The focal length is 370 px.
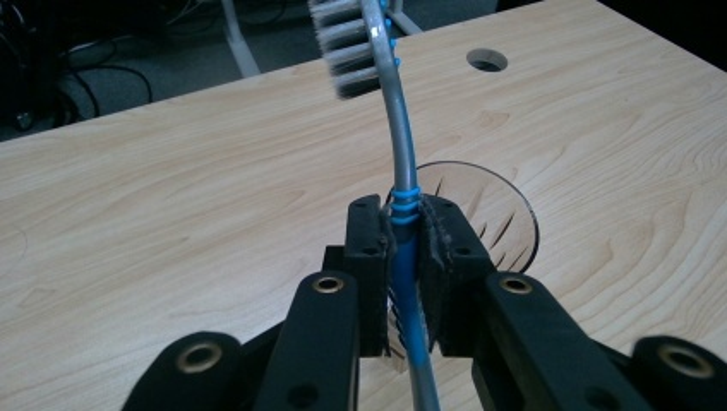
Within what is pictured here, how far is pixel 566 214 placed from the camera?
0.32 metres

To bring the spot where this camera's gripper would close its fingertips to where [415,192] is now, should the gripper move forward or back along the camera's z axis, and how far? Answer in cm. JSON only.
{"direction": "back", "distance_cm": 1.8}

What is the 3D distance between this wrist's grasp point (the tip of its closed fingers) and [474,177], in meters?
0.11

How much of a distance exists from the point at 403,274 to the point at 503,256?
147 millimetres

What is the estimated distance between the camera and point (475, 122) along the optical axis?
38.3 cm

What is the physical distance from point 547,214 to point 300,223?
0.686 feet

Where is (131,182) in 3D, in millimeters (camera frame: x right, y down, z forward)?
(-201, -20, 319)

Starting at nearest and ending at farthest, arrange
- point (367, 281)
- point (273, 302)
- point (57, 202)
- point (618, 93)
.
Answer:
point (367, 281)
point (273, 302)
point (57, 202)
point (618, 93)

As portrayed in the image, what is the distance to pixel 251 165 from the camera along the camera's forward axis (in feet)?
1.10

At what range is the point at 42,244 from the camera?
0.28 m

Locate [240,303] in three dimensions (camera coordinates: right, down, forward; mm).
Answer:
(-86, 69, 260)

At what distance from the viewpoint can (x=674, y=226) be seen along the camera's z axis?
31.4 cm

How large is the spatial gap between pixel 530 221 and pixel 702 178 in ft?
0.92

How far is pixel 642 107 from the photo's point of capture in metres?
0.41

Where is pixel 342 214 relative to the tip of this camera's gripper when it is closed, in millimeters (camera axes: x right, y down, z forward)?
(-28, 0, 196)

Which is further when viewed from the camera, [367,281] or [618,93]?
[618,93]

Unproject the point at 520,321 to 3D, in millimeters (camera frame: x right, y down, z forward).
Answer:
(26, 19, 61)

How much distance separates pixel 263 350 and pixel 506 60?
0.48 meters

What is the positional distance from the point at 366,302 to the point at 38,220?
0.34 m

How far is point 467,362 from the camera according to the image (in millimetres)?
243

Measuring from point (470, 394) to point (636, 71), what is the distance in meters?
0.45

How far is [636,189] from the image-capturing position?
33.8 centimetres

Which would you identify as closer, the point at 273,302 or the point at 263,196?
the point at 273,302

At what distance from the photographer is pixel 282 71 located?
1.378 ft

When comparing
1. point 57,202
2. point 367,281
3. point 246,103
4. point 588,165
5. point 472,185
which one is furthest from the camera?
point 246,103

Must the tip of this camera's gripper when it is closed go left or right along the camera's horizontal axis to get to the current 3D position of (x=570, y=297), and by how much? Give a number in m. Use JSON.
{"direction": "right", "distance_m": 0.143}

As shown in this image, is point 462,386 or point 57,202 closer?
point 462,386
